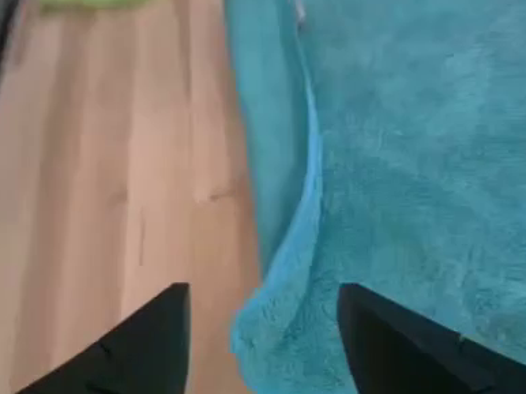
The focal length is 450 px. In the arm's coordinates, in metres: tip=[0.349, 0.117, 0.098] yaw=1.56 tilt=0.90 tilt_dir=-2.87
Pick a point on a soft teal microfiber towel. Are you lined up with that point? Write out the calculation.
Soft teal microfiber towel: pixel (485, 209)
Going straight down, the gripper lands at: (336, 374)
Error right in the image ≈ 0.079 m
Error up in the image ≈ 0.072 m
Image right, in the arm's axes = (cos(yaw), sin(yaw)) = (cos(1.56), sin(1.56)) = (0.011, 1.000)
Image up, in the arm's axes = (-sin(yaw), cos(yaw)) = (-1.000, 0.011)
Move = error right · image right + error up · image up = 0.079 · (0.011, 1.000) + 0.072 · (-1.000, 0.011) = (-0.071, 0.080) m
Goal = tip + move = (0.349, 0.117) + (-0.071, 0.080) = (0.278, 0.197) m
Length of the move = √((-0.071)² + 0.080²) = 0.107 m
Lined up (within 0.02 m)? 0.107 ≥ 0.02, so no
